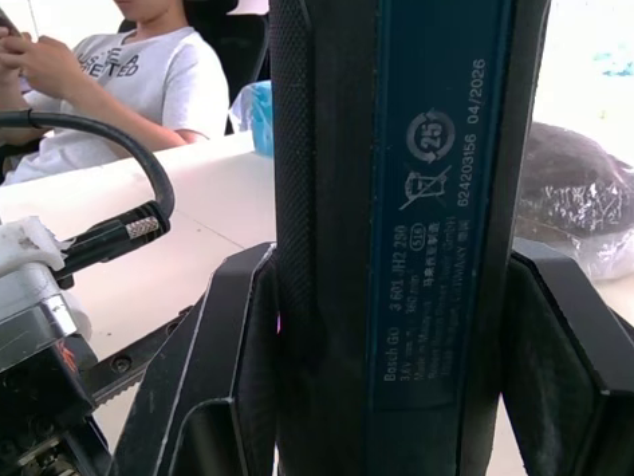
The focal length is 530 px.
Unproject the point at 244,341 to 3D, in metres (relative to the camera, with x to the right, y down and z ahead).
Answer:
(-0.009, 0.013, 0.066)

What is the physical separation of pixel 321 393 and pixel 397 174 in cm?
3.5

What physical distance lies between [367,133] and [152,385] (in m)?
0.04

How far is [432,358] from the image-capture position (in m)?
0.07

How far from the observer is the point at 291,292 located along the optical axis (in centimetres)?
7.5

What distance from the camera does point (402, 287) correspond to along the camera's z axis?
67mm

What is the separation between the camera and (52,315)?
11.2cm

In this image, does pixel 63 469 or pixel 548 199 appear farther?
pixel 548 199

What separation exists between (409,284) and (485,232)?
0.039 feet

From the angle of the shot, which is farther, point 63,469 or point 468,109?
point 63,469

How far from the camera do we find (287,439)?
0.09m

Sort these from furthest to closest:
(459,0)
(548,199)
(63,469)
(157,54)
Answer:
(157,54), (548,199), (63,469), (459,0)

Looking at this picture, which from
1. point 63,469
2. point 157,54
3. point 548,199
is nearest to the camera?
point 63,469

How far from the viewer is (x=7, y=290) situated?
10.7 cm

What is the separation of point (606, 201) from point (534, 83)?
32.9 centimetres

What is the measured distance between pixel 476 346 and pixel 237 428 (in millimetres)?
34

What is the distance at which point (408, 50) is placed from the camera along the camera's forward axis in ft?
0.19

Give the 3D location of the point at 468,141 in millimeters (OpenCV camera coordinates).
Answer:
(18, -11, 62)

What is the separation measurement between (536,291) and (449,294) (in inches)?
0.48

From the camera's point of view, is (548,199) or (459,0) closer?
(459,0)

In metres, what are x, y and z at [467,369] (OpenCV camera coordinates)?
(0.021, 0.019, 0.074)

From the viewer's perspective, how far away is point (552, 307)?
6.7 centimetres

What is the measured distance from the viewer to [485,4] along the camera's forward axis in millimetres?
58
